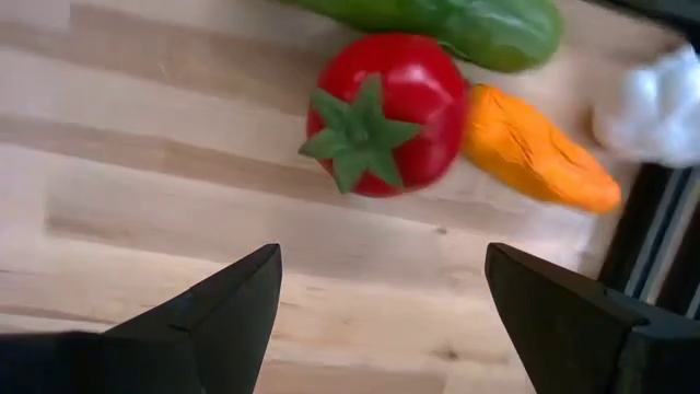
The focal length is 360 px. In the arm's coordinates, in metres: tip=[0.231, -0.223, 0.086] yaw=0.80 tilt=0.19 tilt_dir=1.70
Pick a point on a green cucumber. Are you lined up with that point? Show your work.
Green cucumber: at (459, 22)
Going straight down, the gripper lands at: (356, 195)
Gap right in the image ≈ 0.040 m
Gap up in the image ≈ 0.084 m
Image right, in the arm's axes = (cos(yaw), sin(yaw)) = (cos(0.80), sin(0.80)) = (0.697, 0.717)
Image up, in the arm's axes = (-sin(yaw), cos(yaw)) = (-0.717, 0.697)
Move = gap right × image right + gap up × image up = 0.040 × (0.697, 0.717) + 0.084 × (-0.717, 0.697) = (-0.032, 0.087) m
New position = tip + move = (0.231, -0.223) + (-0.032, 0.087) = (0.199, -0.136) m
Distance to move = √((-0.032)² + 0.087²) = 0.093 m
Lined up (within 0.02 m)? 0.093 ≥ 0.02, so no
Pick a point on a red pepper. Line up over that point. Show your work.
Red pepper: at (378, 109)
Going straight down, the gripper lands at: (356, 195)
Gap right in the image ≈ 0.000 m
Gap up in the image ≈ 0.045 m
Image right, in the arm's axes = (cos(yaw), sin(yaw)) = (cos(0.80), sin(0.80)) = (0.697, 0.717)
Image up, in the arm's axes = (-sin(yaw), cos(yaw)) = (-0.717, 0.697)
Move = gap right × image right + gap up × image up = 0.000 × (0.697, 0.717) + 0.045 × (-0.717, 0.697) = (-0.032, 0.031) m
New position = tip + move = (0.231, -0.223) + (-0.032, 0.031) = (0.199, -0.192) m
Distance to move = √((-0.032)² + 0.031²) = 0.045 m
Lined up to begin with (within 0.02 m)? 0.045 ≥ 0.02, so no
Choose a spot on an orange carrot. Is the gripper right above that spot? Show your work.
Orange carrot: at (536, 153)
Going straight down, the gripper lands at: (356, 195)
Gap right in the image ≈ 0.087 m
Gap up in the image ≈ 0.026 m
Image right, in the arm's axes = (cos(yaw), sin(yaw)) = (cos(0.80), sin(0.80)) = (0.697, 0.717)
Image up, in the arm's axes = (-sin(yaw), cos(yaw)) = (-0.717, 0.697)
Move = gap right × image right + gap up × image up = 0.087 × (0.697, 0.717) + 0.026 × (-0.717, 0.697) = (0.042, 0.081) m
New position = tip + move = (0.231, -0.223) + (0.042, 0.081) = (0.273, -0.142) m
Distance to move = √(0.042² + 0.081²) = 0.091 m
Lined up (within 0.02 m)? 0.091 ≥ 0.02, so no
